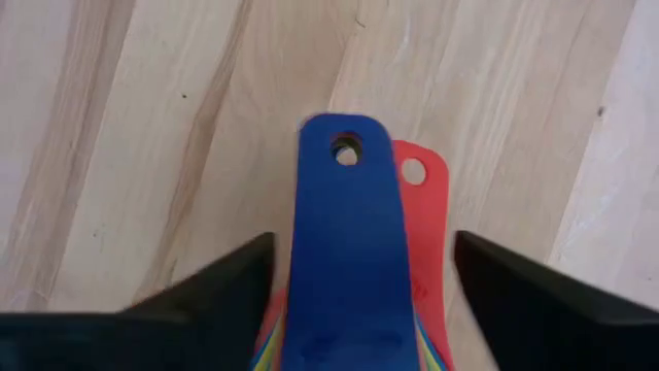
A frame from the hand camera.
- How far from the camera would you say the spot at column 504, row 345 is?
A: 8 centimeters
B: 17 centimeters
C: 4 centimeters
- A
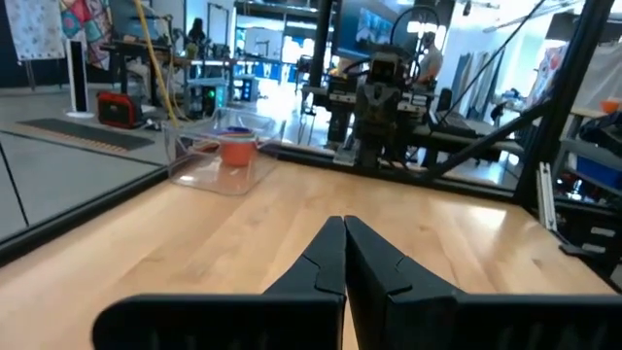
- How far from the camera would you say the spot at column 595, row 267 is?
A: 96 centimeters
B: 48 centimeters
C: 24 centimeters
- B
